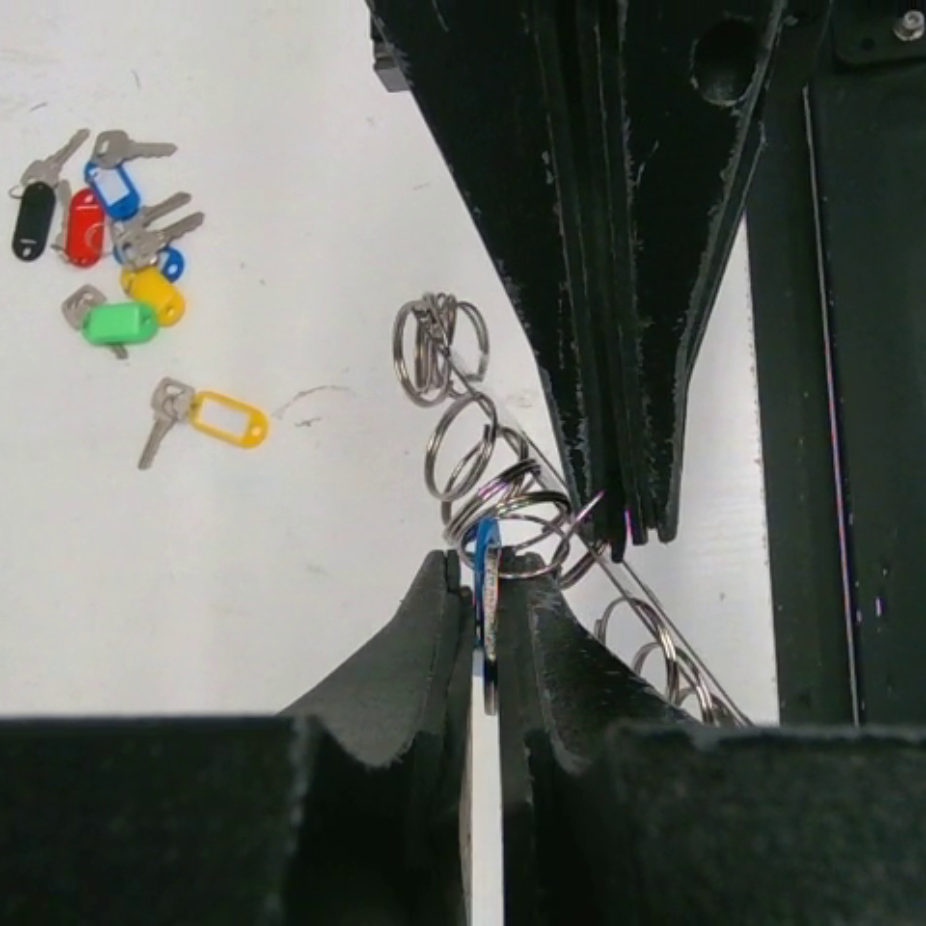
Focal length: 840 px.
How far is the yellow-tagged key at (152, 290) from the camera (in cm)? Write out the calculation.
Physical size ≈ 4.2 cm
Opposite edges: (130, 268), (180, 319)
Size in pixels = √((180 - 130)² + (319 - 268)²) = 71 px
Depth = focal length · physical size / size in pixels = 840 · 4.2 / 71 = 49.7 cm
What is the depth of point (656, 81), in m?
0.097
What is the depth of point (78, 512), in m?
0.471
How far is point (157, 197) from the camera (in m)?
0.486
